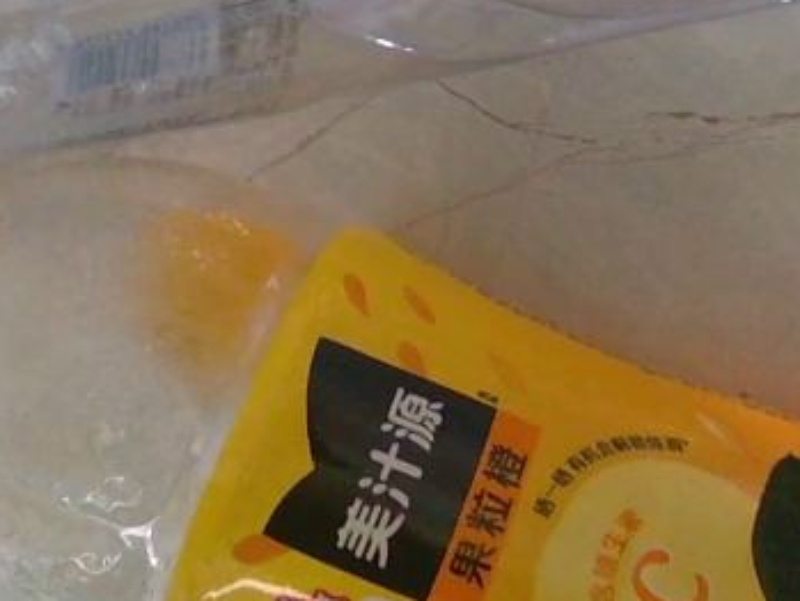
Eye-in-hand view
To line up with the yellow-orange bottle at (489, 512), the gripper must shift right.
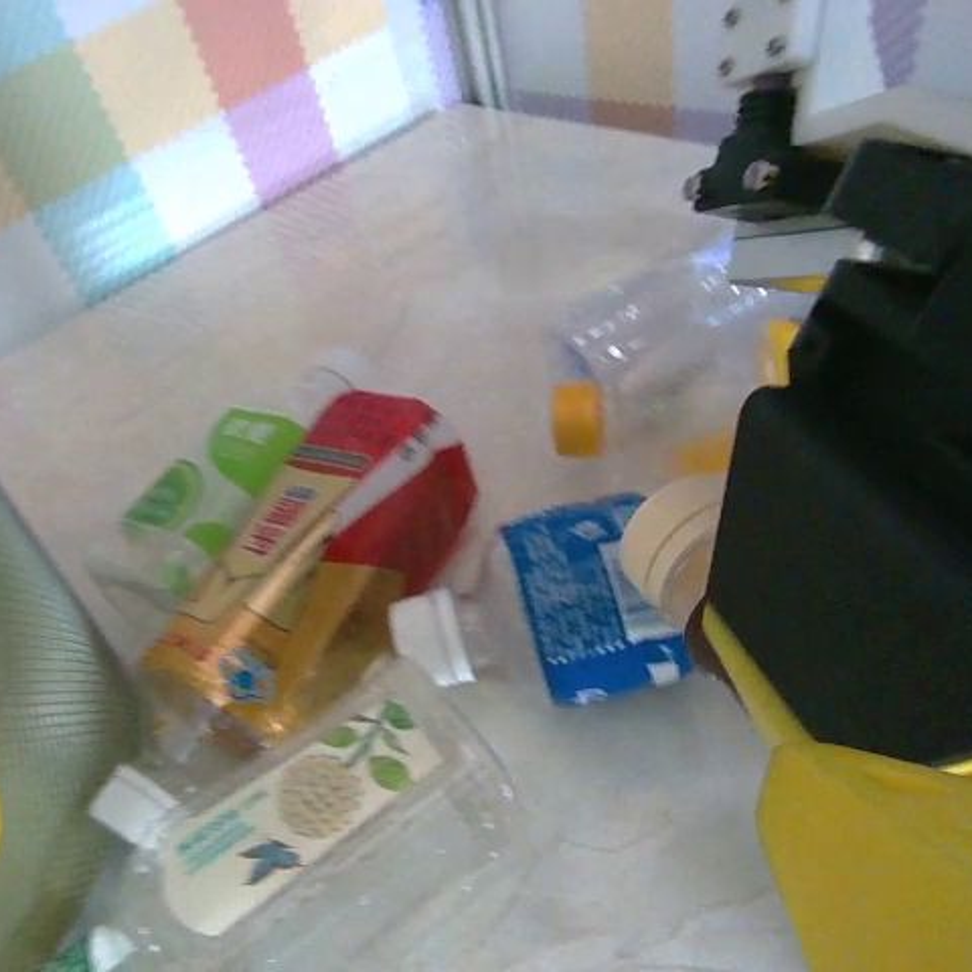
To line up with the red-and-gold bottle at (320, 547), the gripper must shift left.
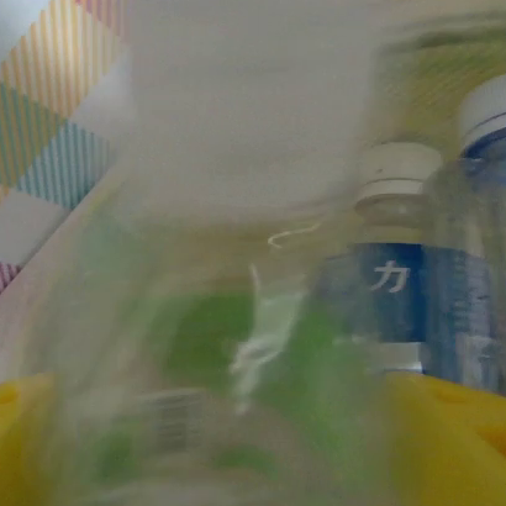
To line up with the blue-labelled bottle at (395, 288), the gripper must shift right.
